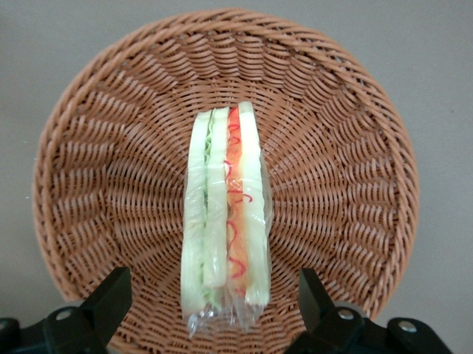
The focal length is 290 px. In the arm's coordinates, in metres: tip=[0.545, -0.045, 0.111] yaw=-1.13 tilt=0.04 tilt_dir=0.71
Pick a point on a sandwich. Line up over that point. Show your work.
Sandwich: at (225, 214)
Where the gripper would land: (217, 272)
Error right in the image: about 0.006 m
Error up in the image: about 0.034 m
Image right, in the arm's axes = (cos(yaw), sin(yaw)) = (cos(-1.13), sin(-1.13)) = (0.427, -0.904)
Image up, in the arm's axes = (-sin(yaw), cos(yaw)) = (0.904, 0.427)
Move = error right * image right + error up * image up = 0.006 * (0.427, -0.904) + 0.034 * (0.904, 0.427) = (0.033, 0.009) m
Target = tip + move = (0.545, -0.045) + (0.033, 0.009) = (0.578, -0.036) m
Length of the move = sqrt(0.033^2 + 0.009^2) = 0.034 m
Lined up to begin with (within 0.02 m)? 0.034 >= 0.02, so no
